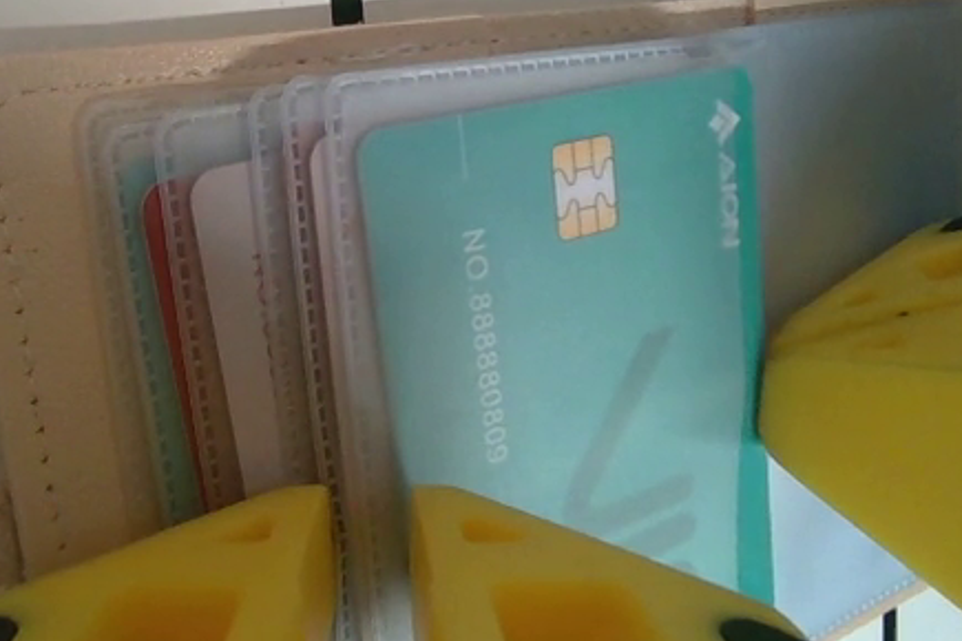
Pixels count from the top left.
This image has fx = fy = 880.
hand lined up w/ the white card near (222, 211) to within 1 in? no
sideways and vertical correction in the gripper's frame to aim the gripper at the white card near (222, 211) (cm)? It's 1.5 cm to the left and 3.3 cm up.
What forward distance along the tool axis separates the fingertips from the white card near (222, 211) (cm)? Still 0.9 cm.
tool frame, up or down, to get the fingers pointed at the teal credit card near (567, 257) Go up.
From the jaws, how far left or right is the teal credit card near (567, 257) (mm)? Just about 24 mm to the right.
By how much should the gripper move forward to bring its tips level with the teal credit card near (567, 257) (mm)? Still 22 mm.
